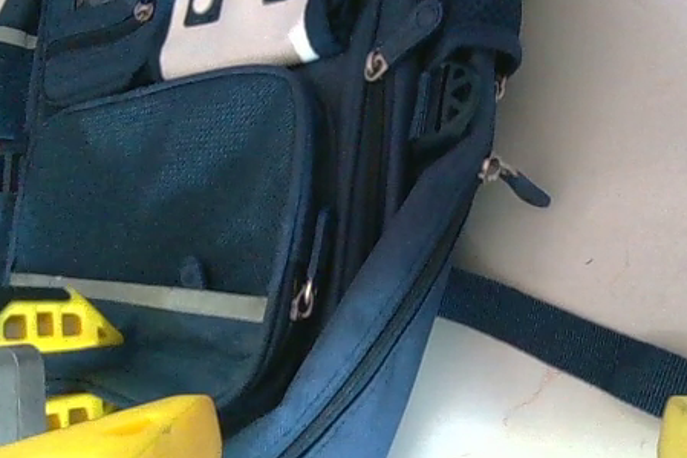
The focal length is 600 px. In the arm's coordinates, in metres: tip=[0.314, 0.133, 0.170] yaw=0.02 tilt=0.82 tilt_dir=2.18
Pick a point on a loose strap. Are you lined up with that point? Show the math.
Loose strap: at (632, 359)
Spot straight below the gripper: (650, 372)
Gap right in the image ~ -0.007 m
Gap up in the image ~ 0.004 m
Image right, in the arm's axes = (cos(yaw), sin(yaw)) = (cos(0.02), sin(0.02)) = (1.000, 0.020)
Image up, in the arm's axes = (-sin(yaw), cos(yaw)) = (-0.020, 1.000)
Move = gap right * image right + gap up * image up = -0.007 * (1.000, 0.020) + 0.004 * (-0.020, 1.000) = (-0.007, 0.004) m
Goal = tip + move = (0.314, 0.133) + (-0.007, 0.004) = (0.307, 0.137) m
Distance to move = sqrt((-0.007)**2 + 0.004**2) = 0.008 m
Lined up (within 0.02 m)? 0.008 < 0.02, so yes
